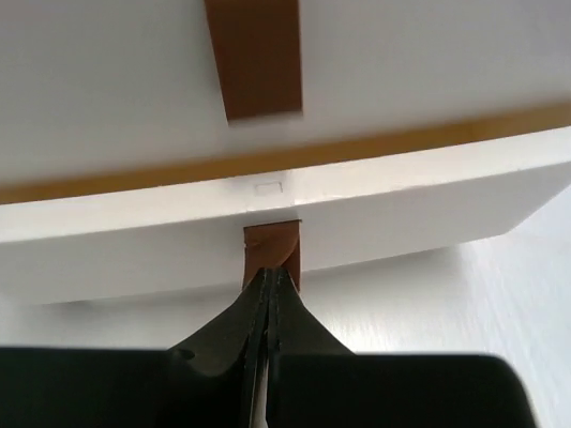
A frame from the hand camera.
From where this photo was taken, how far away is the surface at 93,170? ~0.150 meters.
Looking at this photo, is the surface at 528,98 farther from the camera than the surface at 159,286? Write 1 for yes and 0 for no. 0
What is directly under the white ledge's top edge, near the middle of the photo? A brown strip
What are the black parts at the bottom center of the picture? The gripper's fingers
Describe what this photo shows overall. This is a blurry close-up of what looks like white furniture, with pale panels and a white ledge running across the view. Two brown strips stand out against the white, one at the top and one near the middle. Black gripper fingers reach in from the bottom edge.
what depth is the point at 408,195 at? ~0.148 meters.
